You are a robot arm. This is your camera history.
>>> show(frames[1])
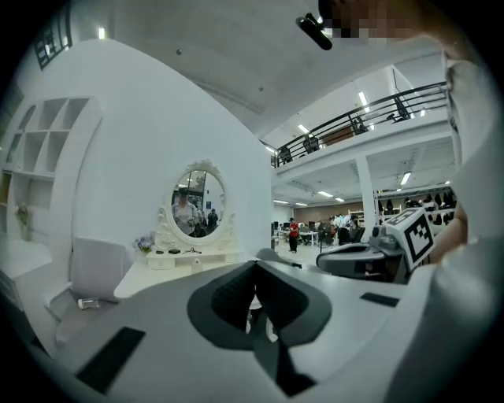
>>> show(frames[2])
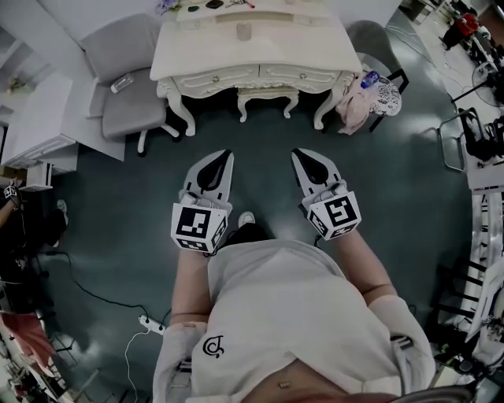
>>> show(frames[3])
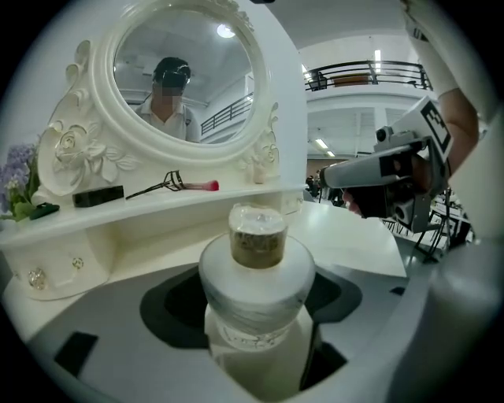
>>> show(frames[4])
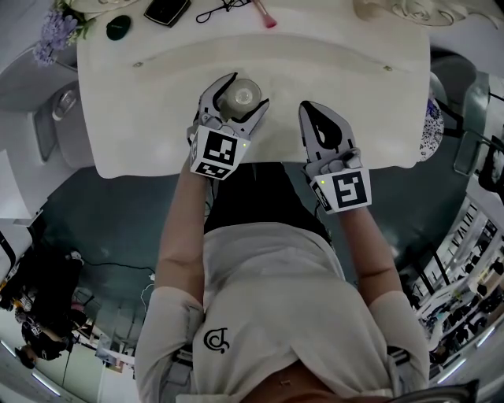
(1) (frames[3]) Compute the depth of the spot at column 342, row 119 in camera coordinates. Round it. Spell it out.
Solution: two hundred eleven centimetres
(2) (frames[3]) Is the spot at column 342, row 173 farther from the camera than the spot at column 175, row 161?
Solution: nope
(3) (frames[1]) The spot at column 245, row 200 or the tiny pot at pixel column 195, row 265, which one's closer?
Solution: the tiny pot at pixel column 195, row 265
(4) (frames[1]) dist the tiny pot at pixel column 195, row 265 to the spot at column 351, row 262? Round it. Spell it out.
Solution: seventy-four centimetres
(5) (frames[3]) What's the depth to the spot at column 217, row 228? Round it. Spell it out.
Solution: twenty-five centimetres
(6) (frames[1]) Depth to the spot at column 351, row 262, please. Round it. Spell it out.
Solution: thirteen centimetres
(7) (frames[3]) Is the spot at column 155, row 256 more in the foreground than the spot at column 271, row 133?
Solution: yep
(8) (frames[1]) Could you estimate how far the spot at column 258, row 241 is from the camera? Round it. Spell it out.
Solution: one hundred twenty-three centimetres
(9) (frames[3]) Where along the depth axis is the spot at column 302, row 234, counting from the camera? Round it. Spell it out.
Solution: twenty-three centimetres
